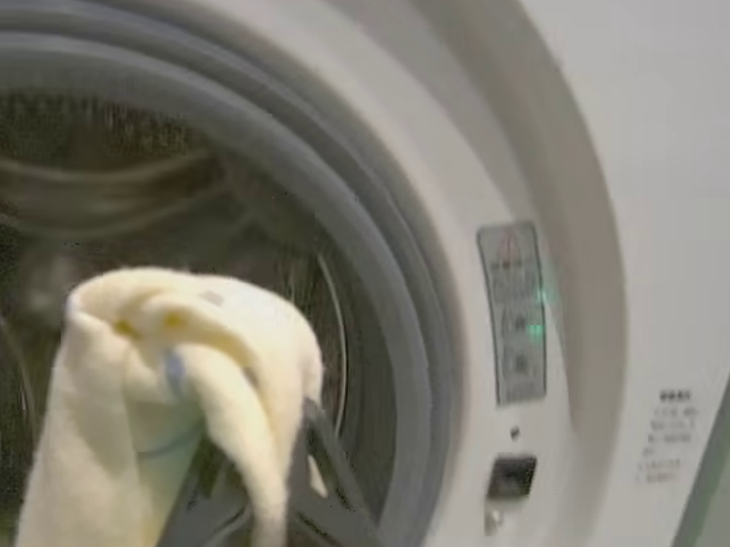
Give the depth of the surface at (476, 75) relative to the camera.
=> 9.5 inches
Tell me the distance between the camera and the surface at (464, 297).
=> 10.4 inches
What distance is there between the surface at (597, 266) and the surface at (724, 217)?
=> 2.4 inches
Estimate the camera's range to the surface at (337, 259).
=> 9.9 inches
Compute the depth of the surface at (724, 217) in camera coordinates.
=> 11.3 inches
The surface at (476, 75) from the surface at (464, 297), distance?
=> 3.3 inches
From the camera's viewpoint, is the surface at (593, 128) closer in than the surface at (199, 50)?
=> no
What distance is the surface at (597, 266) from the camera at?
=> 10.7 inches
